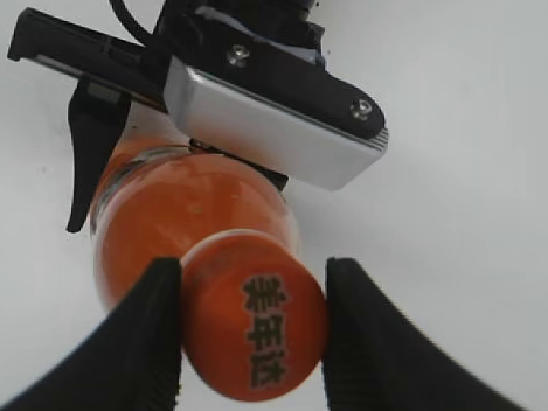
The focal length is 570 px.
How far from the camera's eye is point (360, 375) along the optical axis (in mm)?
88

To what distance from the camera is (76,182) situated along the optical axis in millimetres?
247

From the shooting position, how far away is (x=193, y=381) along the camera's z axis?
1.191 ft

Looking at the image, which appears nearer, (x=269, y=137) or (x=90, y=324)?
(x=269, y=137)

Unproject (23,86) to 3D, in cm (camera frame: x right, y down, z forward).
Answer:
(-13.7, -6.5, 31.0)

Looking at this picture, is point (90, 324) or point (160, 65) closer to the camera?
point (160, 65)

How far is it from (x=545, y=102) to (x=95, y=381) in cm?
41.2

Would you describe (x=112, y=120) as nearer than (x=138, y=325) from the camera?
No

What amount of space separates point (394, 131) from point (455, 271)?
0.363 ft

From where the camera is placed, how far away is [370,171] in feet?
1.253

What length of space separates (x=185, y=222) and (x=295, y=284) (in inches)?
1.77

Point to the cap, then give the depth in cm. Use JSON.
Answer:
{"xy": [251, 326], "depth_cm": 10.4}

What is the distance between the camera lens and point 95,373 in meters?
0.078

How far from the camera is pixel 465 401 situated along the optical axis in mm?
72

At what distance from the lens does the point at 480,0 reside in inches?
15.30

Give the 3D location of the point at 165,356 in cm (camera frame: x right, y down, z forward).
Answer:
(-1.8, 2.5, 9.7)

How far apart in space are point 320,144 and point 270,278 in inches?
3.03

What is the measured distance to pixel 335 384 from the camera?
107 millimetres
